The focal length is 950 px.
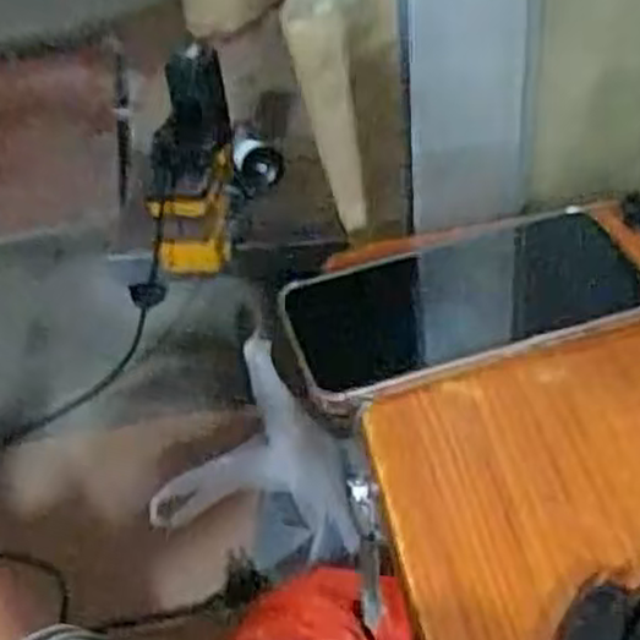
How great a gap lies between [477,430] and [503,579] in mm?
74

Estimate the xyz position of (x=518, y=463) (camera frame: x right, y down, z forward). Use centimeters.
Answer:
(8.1, 5.9, 39.4)

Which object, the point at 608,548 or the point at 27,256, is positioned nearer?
the point at 608,548

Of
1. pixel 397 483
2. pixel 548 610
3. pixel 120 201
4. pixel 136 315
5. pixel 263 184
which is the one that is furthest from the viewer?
pixel 120 201

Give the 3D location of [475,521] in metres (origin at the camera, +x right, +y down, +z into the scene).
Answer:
(0.061, 0.079, 0.375)

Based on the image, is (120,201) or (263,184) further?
(120,201)

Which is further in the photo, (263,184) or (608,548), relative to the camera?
(263,184)

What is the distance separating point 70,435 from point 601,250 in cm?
93.3

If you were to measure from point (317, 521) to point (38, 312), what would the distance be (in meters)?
0.663

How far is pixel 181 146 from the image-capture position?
4.249 feet

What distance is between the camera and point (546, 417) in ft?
1.343

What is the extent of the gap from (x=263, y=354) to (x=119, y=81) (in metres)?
1.088

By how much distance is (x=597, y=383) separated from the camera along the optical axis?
1.370 ft

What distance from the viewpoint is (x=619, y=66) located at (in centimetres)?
70.3

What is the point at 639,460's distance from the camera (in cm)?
38.9

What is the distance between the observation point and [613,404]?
40.8 centimetres

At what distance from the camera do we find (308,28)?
60.7cm

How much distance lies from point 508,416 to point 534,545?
66 mm

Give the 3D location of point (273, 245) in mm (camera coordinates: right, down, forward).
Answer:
(-62, -98, 1247)

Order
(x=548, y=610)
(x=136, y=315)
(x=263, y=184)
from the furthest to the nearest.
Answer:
(x=136, y=315) → (x=263, y=184) → (x=548, y=610)

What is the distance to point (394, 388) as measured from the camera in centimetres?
41.9

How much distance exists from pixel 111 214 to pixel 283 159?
55.0 centimetres

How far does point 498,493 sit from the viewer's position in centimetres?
38.3
